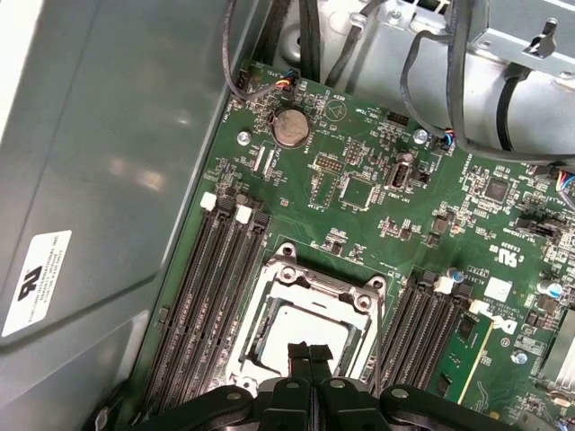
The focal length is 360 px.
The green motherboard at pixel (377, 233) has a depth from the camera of 20.6 cm.
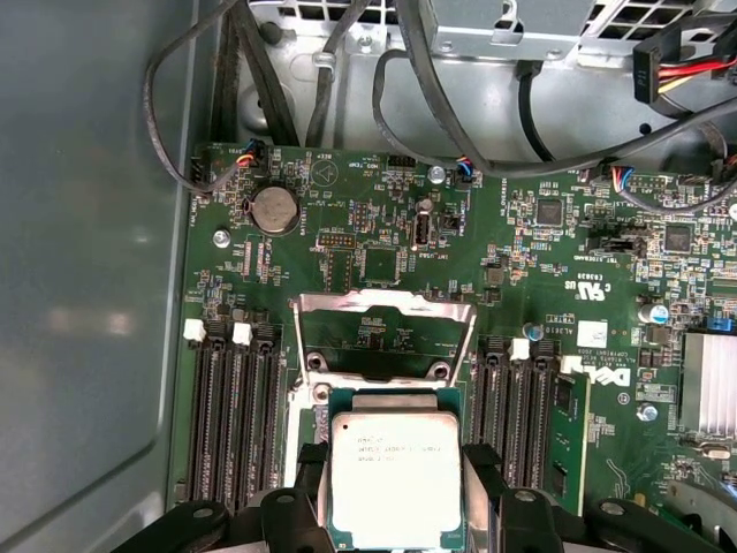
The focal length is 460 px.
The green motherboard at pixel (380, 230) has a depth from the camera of 20.5 cm.
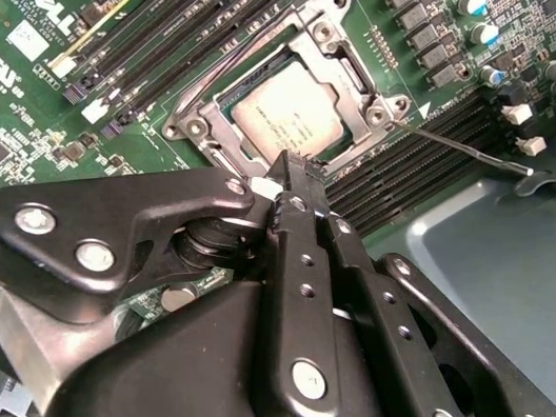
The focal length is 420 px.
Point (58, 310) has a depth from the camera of 6.8 cm.
